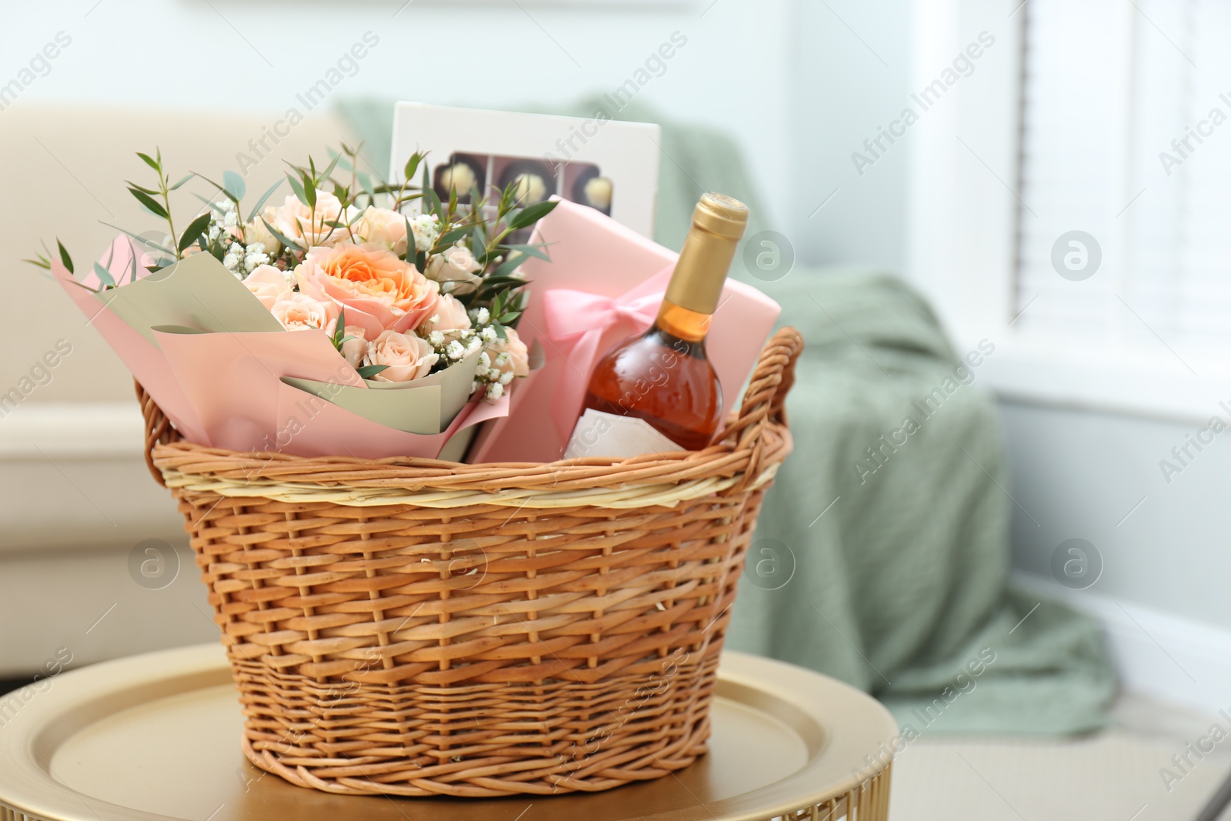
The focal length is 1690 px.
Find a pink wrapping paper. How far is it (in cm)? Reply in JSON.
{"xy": [251, 384], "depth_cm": 101.0}
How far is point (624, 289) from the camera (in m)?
1.151
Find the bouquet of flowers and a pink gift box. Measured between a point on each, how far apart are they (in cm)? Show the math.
Bouquet of flowers: pixel (331, 281), depth: about 102.1 cm
Pink gift box: pixel (621, 282), depth: about 115.0 cm
Gap in the image plane: about 17.5 cm
Depth gap = 115.0 - 102.1 = 12.9 cm
Straight-line distance = sqrt(gap in the image plane^2 + depth gap^2) = sqrt(17.5^2 + 12.9^2) = 21.7 cm
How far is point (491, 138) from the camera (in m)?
1.245
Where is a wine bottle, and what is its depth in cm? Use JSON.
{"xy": [676, 338], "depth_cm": 108.6}
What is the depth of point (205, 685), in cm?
130.0
